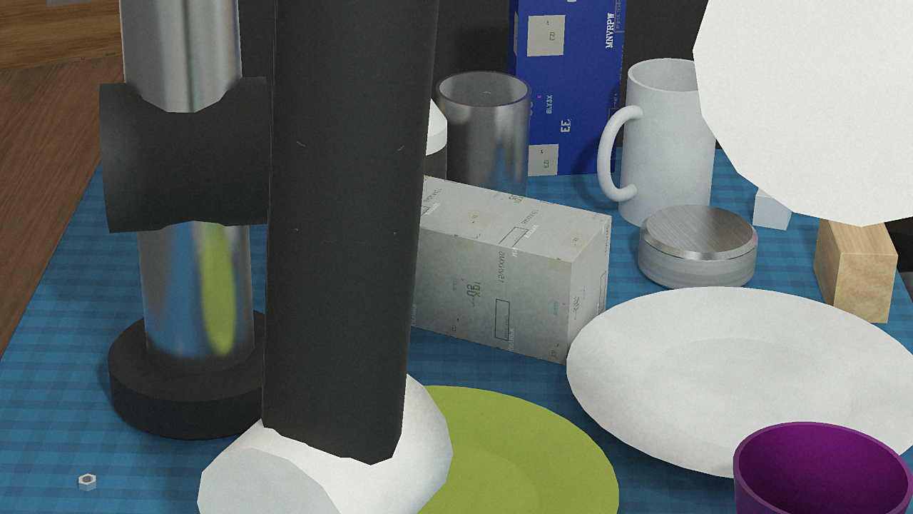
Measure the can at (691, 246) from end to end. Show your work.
Physical span ≈ 8.4 cm
Opposite edges: (639, 249), (757, 244)
Span in the image = √((757 - 639)² + (249 - 244)²) = 118 px
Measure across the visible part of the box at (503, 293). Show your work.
Physical span ≈ 10.5 cm
Opposite edges: (492, 346), (524, 197)
Span in the image = √((524 - 492)² + (346 - 197)²) = 152 px
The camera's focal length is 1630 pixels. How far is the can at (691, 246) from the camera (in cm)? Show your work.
Depth = focal length · physical span / span in the image = 1630 · 8.4 / 118 = 116.0 cm
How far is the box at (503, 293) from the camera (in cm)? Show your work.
Depth = focal length · physical span / span in the image = 1630 · 10.5 / 152 = 112.6 cm
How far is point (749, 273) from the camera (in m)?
1.176
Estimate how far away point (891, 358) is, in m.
1.069
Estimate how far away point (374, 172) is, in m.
0.635
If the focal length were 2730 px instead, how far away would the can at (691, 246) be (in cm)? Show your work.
Depth = focal length · physical span / span in the image = 2730 · 8.4 / 118 = 194.3 cm
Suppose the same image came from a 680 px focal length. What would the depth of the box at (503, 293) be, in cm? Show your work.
Depth = focal length · physical span / span in the image = 680 · 10.5 / 152 = 47.0 cm
